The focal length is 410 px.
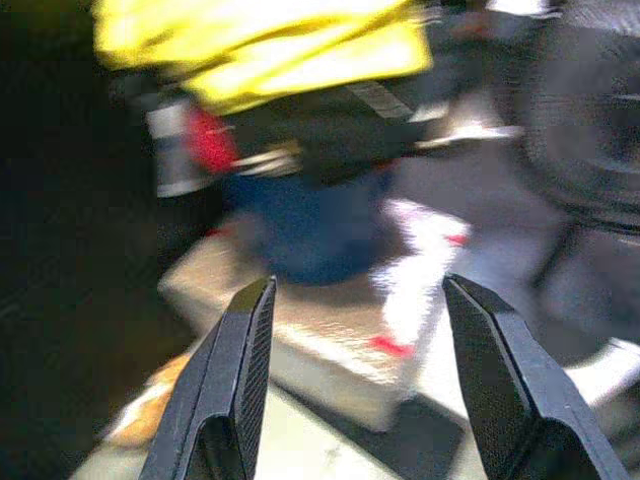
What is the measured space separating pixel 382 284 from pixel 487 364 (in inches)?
18.46

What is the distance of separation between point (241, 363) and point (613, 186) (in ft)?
1.780

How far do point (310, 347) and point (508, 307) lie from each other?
1.434 ft

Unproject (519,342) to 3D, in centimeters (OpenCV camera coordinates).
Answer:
(3.9, 2.0, 8.0)

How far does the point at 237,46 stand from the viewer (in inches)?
11.26

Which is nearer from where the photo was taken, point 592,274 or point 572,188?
point 572,188

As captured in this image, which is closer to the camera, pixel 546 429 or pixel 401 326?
pixel 546 429

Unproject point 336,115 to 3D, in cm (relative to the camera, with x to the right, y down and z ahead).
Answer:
(1.2, -8.8, 28.6)

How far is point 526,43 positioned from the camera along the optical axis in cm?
45.4

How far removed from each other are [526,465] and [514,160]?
20.21 inches

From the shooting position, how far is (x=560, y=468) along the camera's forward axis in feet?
0.217

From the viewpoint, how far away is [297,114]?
11.42 inches

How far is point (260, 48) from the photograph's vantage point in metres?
0.281

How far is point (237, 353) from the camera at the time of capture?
79 mm

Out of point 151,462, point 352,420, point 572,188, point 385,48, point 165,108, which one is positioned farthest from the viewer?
point 352,420

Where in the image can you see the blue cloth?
[304, 233]

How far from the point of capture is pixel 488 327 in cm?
8.5

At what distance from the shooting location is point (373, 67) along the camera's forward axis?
0.896 feet
